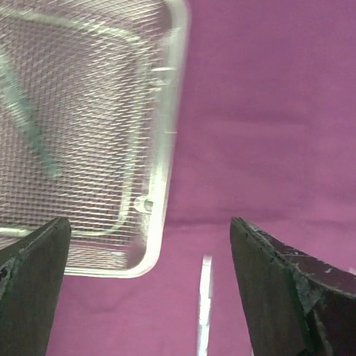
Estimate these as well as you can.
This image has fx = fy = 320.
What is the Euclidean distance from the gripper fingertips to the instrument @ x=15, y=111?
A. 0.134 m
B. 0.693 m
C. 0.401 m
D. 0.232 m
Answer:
D
